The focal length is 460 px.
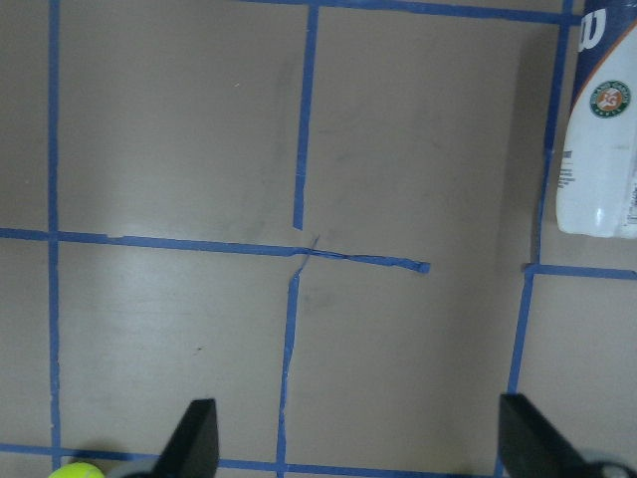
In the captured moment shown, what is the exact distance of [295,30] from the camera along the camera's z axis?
432 mm

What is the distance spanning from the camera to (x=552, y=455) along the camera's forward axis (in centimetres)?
11.1

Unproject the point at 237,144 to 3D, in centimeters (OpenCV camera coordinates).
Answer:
(-8.0, -9.3, 44.7)

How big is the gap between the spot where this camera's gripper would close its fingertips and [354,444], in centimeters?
36.7

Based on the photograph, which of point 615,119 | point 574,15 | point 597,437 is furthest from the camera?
point 597,437

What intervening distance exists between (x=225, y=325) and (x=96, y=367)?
0.470 ft

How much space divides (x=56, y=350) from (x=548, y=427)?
0.49 metres

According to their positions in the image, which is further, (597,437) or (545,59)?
(597,437)

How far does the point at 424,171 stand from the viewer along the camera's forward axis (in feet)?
1.48

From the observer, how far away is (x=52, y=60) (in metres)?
0.43

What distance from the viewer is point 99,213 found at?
456mm

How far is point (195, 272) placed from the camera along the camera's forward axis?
0.46 m

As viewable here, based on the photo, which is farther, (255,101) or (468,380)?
(468,380)

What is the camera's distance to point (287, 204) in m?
0.46

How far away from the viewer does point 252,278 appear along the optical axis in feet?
1.53

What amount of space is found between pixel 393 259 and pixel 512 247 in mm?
119

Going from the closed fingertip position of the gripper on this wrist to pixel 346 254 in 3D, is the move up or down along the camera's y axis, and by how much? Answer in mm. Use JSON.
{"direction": "up", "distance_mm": 44}

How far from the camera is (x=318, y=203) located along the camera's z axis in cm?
45.5

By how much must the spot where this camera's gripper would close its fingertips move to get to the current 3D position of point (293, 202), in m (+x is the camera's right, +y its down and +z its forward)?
(-0.038, -0.095, 0.294)

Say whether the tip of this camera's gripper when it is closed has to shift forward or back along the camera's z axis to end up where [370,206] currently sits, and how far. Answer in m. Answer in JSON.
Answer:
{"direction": "forward", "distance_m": 0.295}

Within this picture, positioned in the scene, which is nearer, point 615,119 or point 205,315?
point 615,119

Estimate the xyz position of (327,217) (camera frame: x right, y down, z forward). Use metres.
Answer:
(0.008, -0.023, 0.456)

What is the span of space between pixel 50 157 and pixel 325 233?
278mm

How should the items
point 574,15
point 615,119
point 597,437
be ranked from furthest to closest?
point 597,437
point 574,15
point 615,119

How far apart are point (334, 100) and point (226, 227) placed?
0.16m

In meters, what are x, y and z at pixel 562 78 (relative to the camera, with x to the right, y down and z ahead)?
(0.232, -0.155, 0.439)

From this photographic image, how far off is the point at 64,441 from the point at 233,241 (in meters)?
0.28
